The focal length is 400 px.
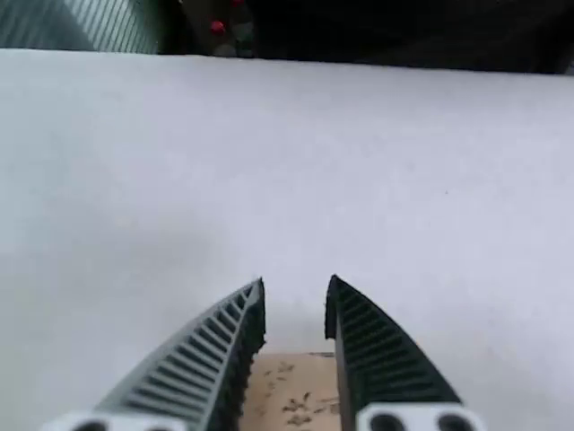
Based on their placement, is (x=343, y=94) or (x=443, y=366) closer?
(x=443, y=366)

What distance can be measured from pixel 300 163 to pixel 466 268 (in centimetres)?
10.6

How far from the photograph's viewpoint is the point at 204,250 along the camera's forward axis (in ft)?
0.730

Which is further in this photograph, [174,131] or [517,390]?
[174,131]

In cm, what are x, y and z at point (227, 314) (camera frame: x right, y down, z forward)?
(-1.6, 2.7, 11.0)

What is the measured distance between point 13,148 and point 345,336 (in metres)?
0.244

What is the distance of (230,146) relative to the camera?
24.3cm

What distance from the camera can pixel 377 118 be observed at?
0.802 ft

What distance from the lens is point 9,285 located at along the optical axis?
0.725 feet

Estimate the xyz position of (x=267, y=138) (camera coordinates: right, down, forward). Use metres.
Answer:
(-0.011, -0.047, 0.243)

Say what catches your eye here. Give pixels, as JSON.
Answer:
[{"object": "cup", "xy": [291, 399]}]

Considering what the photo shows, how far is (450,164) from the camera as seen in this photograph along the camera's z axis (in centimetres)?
23.2

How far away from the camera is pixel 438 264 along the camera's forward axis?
21.4 centimetres

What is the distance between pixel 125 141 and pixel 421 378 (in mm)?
219

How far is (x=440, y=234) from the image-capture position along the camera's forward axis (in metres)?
0.219

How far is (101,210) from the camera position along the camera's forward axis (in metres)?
0.233

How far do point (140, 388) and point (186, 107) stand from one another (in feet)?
0.657

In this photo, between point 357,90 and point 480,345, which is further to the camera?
point 357,90
